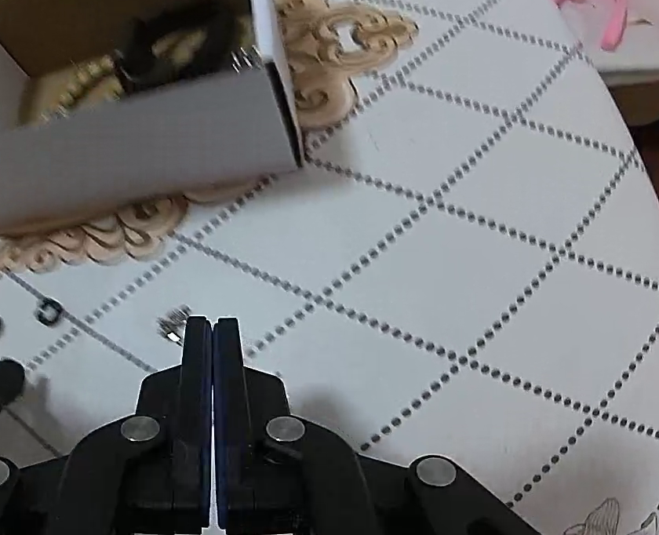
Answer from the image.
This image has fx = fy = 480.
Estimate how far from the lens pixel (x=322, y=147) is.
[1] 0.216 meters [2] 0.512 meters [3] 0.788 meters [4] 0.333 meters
[1]
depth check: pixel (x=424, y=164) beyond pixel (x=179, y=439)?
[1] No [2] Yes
[2]
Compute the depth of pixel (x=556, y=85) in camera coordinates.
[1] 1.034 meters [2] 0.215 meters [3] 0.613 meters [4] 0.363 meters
[2]
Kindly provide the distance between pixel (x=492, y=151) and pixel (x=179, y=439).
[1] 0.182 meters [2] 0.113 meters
[1]
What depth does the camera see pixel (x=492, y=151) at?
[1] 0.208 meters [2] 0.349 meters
[1]
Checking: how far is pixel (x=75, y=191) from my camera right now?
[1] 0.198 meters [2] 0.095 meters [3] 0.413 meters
[1]
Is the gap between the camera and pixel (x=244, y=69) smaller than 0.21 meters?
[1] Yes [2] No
[1]
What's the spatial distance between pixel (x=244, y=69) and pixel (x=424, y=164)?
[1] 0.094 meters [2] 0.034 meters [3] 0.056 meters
[1]
